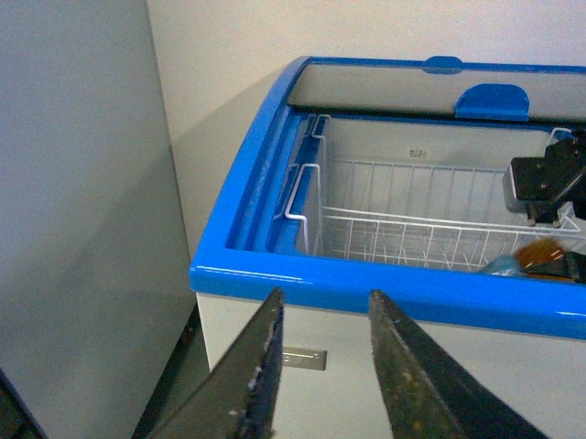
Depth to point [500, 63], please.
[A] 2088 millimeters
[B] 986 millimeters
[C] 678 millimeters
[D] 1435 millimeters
C
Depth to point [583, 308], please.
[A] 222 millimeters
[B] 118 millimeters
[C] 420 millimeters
A
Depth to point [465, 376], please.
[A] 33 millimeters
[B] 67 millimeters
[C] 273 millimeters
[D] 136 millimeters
B
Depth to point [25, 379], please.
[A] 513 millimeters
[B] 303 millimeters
A
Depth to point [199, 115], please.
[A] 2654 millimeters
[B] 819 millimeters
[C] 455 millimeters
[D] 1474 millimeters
B
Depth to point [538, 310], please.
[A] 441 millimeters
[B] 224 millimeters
B
